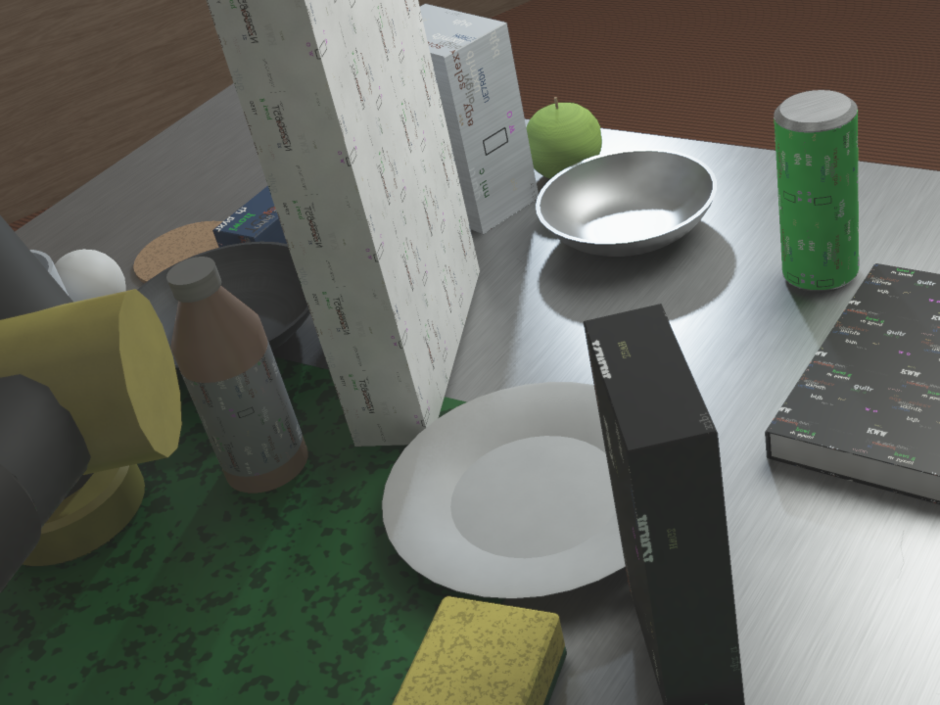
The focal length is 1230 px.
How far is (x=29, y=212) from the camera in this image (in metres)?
3.269

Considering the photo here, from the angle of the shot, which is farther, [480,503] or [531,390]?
[531,390]

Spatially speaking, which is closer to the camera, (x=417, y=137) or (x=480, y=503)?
(x=480, y=503)

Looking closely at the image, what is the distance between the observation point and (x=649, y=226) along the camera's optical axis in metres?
0.976

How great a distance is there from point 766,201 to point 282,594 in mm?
500

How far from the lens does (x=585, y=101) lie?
10.391 ft

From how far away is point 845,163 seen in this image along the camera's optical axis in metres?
0.810

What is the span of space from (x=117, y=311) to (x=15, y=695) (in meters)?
0.298

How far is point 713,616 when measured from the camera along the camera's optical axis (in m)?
0.566

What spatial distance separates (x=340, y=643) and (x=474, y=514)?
0.377ft

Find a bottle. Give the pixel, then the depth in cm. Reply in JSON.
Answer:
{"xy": [234, 381], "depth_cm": 76.0}

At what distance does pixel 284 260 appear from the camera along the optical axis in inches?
39.28

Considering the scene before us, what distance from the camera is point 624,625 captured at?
26.39 inches

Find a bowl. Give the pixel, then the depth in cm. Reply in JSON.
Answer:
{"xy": [627, 201], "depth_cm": 101.2}

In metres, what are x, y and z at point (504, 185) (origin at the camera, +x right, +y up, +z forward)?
(0.029, 0.138, 1.020)

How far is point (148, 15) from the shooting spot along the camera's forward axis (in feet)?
10.509

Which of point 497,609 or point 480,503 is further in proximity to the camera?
point 480,503

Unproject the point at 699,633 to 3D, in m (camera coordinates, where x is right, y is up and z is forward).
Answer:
(0.106, -0.130, 0.572)
